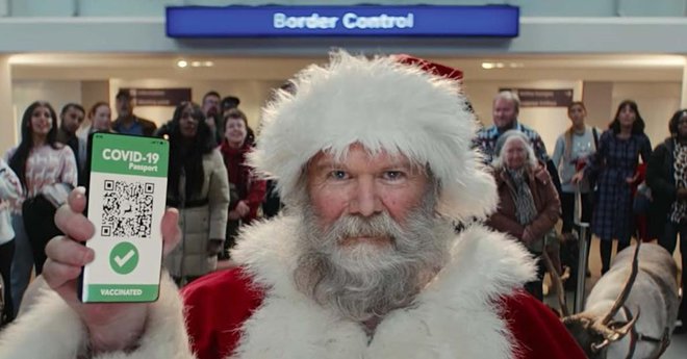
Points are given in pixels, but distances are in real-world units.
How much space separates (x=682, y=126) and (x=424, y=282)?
3.62m

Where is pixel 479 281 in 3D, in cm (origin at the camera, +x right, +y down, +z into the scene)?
(25, 19, 129)

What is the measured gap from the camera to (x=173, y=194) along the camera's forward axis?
381 centimetres

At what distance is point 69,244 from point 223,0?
18.8ft

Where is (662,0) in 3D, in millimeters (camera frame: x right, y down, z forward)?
(2836, -1591, 6266)

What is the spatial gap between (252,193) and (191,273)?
805 mm

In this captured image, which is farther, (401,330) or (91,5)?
(91,5)

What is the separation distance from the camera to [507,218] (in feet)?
12.6

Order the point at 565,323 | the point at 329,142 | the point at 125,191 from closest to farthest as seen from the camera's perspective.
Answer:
the point at 125,191 → the point at 329,142 → the point at 565,323

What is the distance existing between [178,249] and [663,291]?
7.93ft

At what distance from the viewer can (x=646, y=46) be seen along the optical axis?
6.11 metres

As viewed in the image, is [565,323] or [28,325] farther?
[565,323]

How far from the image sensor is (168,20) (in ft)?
20.3

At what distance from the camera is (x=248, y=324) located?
4.23ft

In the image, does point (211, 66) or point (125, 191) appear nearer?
point (125, 191)

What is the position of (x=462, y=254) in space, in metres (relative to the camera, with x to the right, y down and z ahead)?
(0.23, 0.14, 1.35)

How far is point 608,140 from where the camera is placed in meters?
4.90

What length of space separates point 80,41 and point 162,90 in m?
2.81

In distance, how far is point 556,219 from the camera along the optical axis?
382cm

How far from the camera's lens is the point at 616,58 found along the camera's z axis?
6602 mm

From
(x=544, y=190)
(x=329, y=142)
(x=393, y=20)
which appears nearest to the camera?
(x=329, y=142)

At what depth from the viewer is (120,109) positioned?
5.67m

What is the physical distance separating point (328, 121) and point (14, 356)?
0.66m
